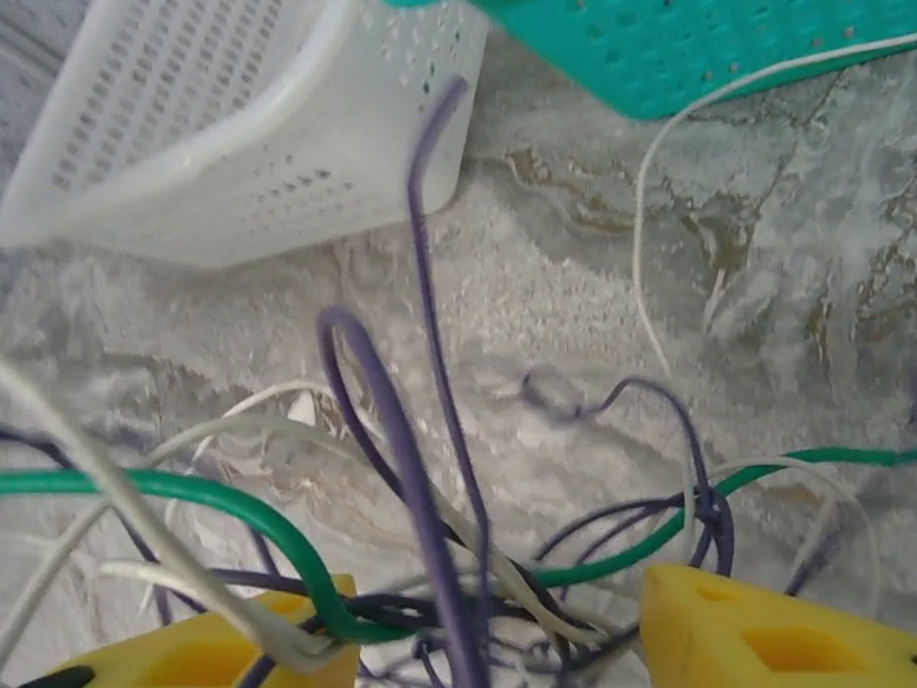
(1) By how much should the gripper move forward to bring its tips level with the white basket at (211, 131) (inches)? Tell me briefly.
Solution: That'd be 5.3 inches.
(2) I need to point straight at the white basket at (211, 131). How much left/right, how much up/down (inches)? Tell me briefly.
Solution: 3.5 inches left and 2.4 inches up, roughly.
(3) How much left-right adjustment before the fingers are lined up with the teal basket at (650, 57) (inches)? Tell me briefly.
Solution: It's 1.9 inches right.
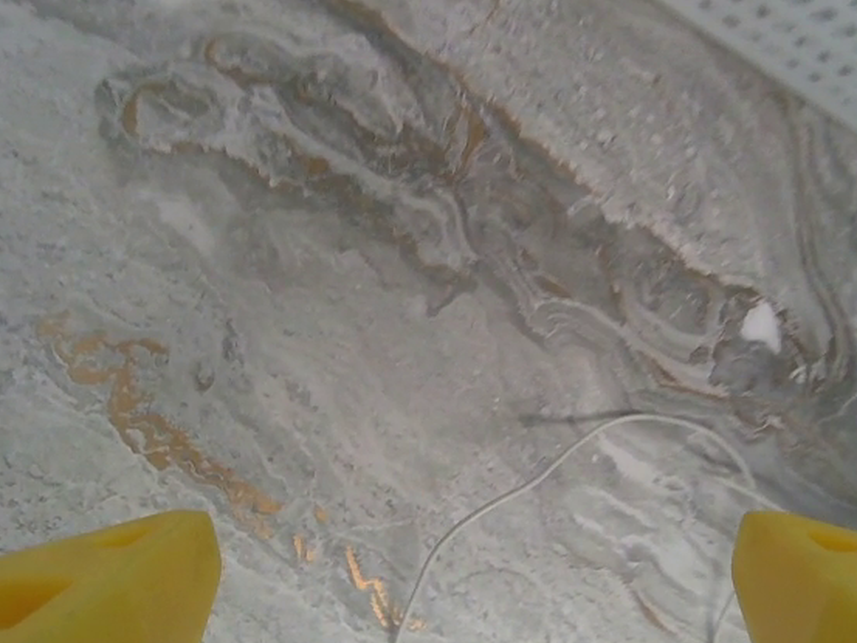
(4) By how much should the gripper move forward to bring its tips level with the white basket at (850, 22) (inches)? Tell me briefly.
Solution: That'd be 5.1 inches.
(5) I need to point straight at the white basket at (850, 22). How much left/right, how much up/down (inches)? Tell me briefly.
Solution: 4.3 inches right and 2.9 inches up, roughly.
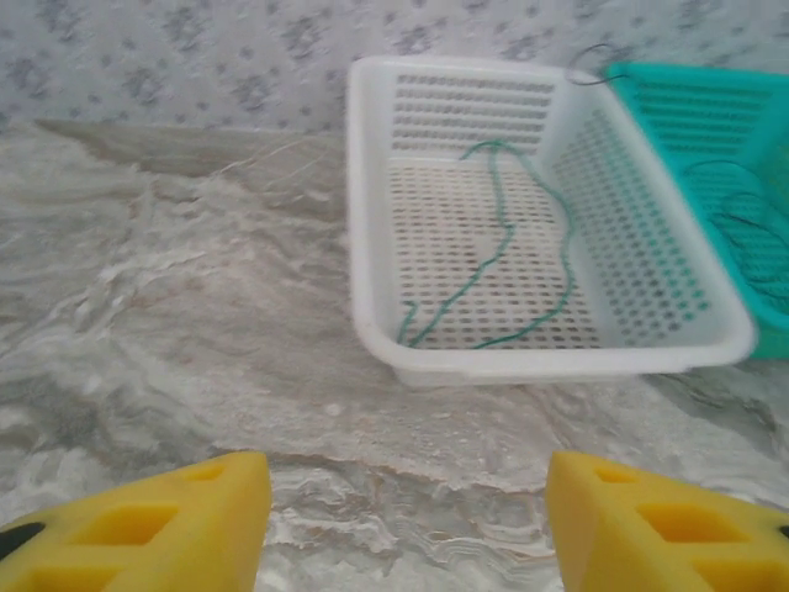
(6) By how much should the gripper move forward to bring its tips level with the white basket at (656, 307) (inches)? Tell me briefly.
Solution: That'd be 10.7 inches.
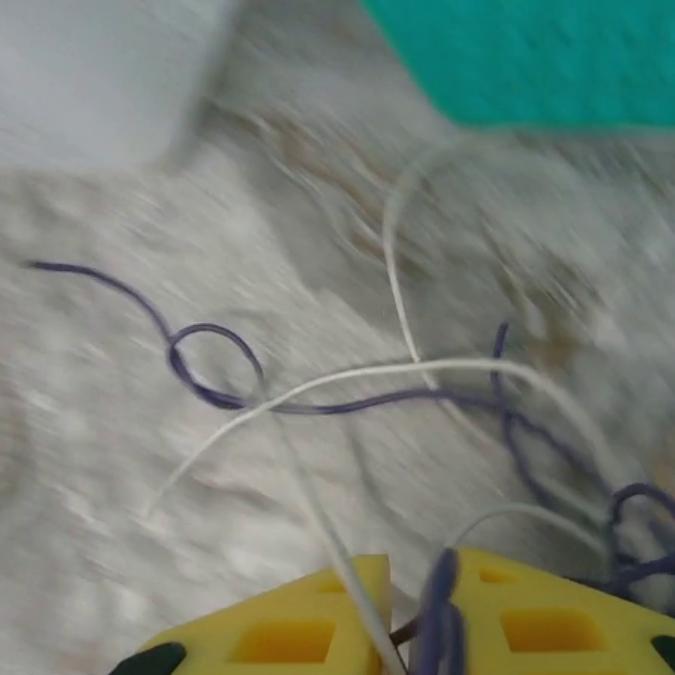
(7) By how much should the gripper move forward to bring its tips level with the white basket at (72, 85) (inches)? Tell me briefly.
Solution: That'd be 3.0 inches.
